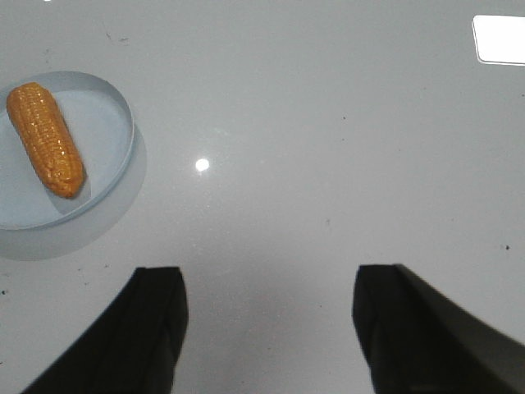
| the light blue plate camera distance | 0.43 metres. |
